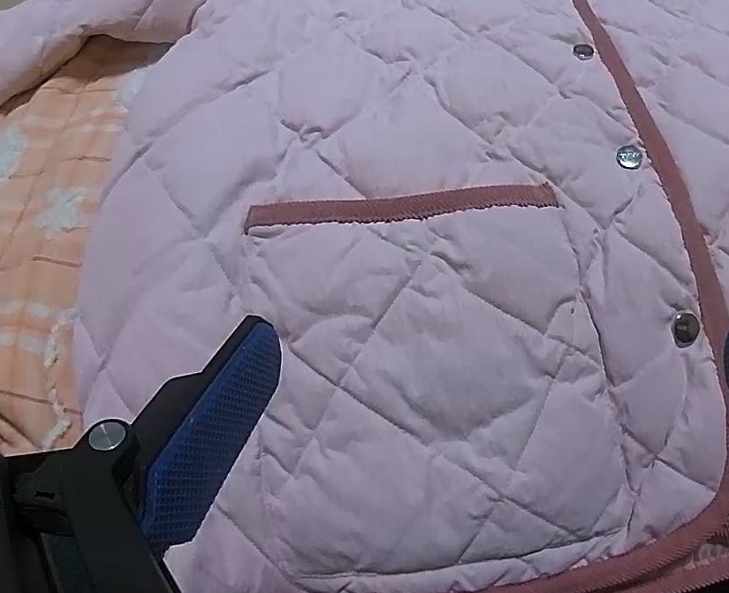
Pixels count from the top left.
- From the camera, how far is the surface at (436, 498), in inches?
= 8.0
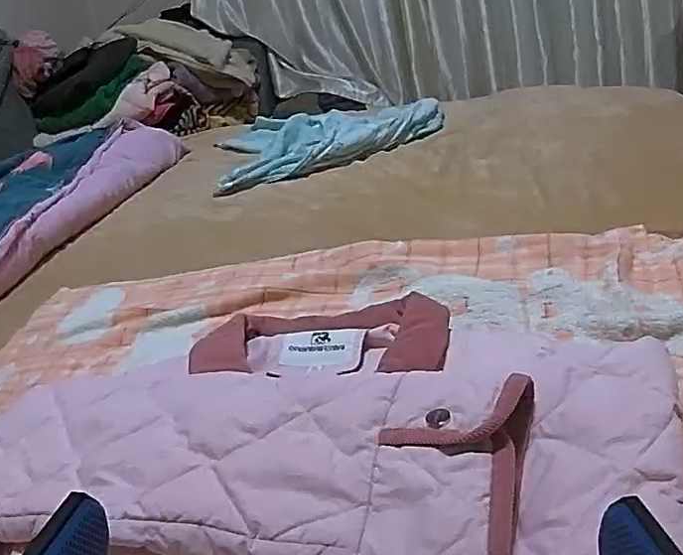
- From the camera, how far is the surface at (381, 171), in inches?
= 44.5
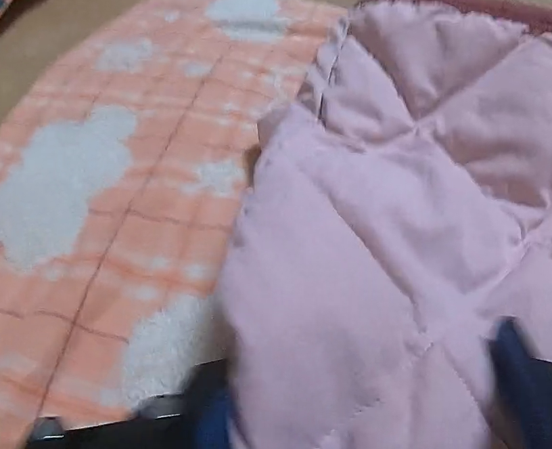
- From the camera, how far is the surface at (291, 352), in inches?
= 4.1
